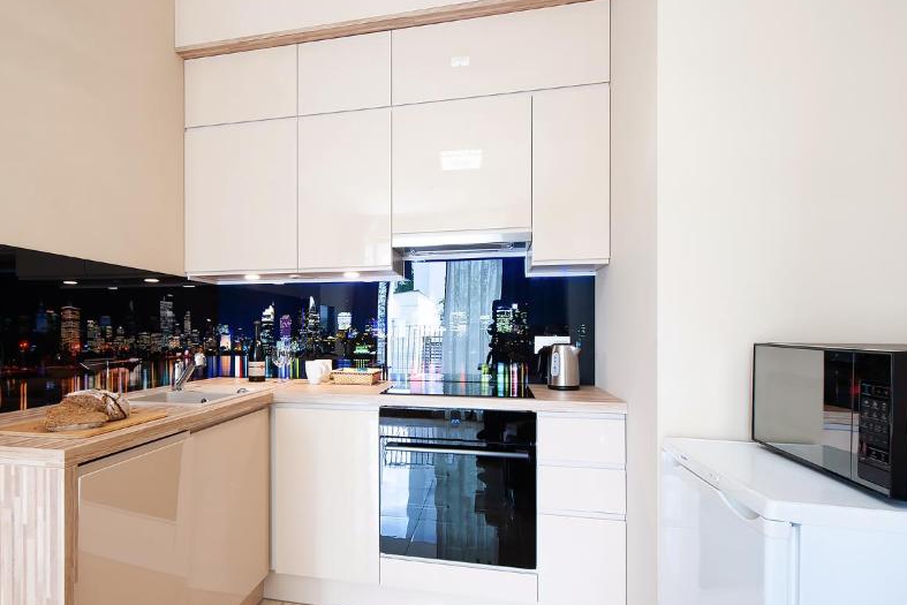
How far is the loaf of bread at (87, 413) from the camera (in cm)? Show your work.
Endpoints: (45, 414), (129, 404)
True span ≈ 24.5 cm
Apparent span = √((129 - 45)² + (414 - 404)²) = 85 px
Focal length ≈ 460 px
Depth = focal length · true span / apparent span = 460 · 24.5 / 85 = 132.6 cm
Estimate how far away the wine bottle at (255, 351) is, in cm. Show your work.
Endpoints: (255, 321), (257, 381)
True span ≈ 35.8 cm
Apparent span = √((257 - 255)² + (381 - 321)²) = 60 px
Depth = focal length · true span / apparent span = 460 · 35.8 / 60 = 274.5 cm
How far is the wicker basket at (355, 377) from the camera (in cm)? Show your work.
Endpoints: (330, 376), (381, 376)
True span ≈ 27.3 cm
Apparent span = 381 - 330 = 51 px
Depth = focal length · true span / apparent span = 460 · 27.3 / 51 = 246.2 cm
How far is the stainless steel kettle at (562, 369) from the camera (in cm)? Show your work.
Endpoints: (559, 343), (559, 390)
True span ≈ 22.6 cm
Apparent span = 390 - 343 = 47 px
Depth = focal length · true span / apparent span = 460 · 22.6 / 47 = 221.2 cm
